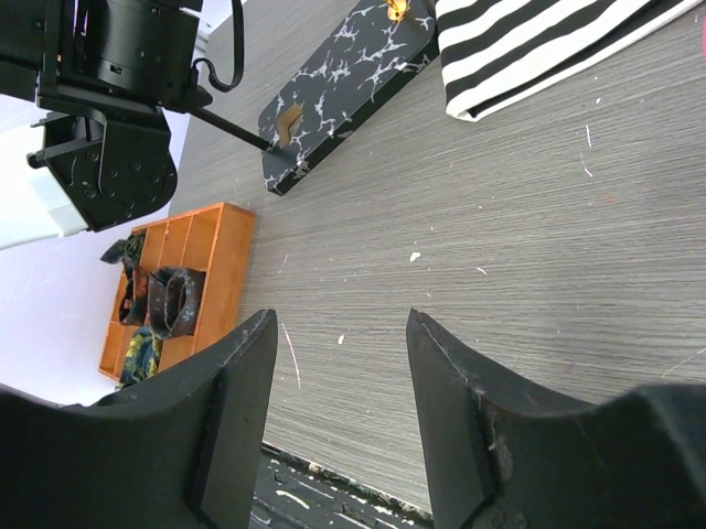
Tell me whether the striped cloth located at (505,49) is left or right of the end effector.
Right

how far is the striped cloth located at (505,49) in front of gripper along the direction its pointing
Approximately 266 mm

